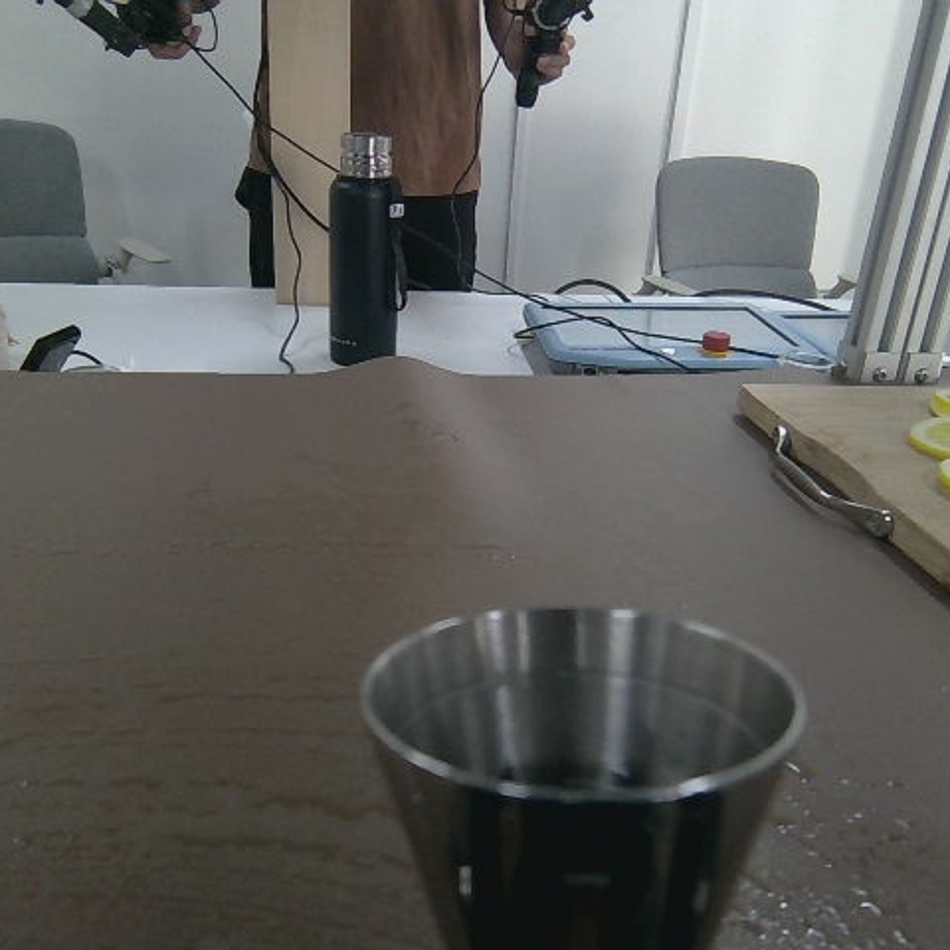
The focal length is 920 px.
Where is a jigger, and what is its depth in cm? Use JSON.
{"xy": [582, 760], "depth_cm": 20.4}
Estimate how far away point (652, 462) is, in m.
0.50
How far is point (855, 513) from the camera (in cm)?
43.9
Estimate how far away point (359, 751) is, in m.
0.28
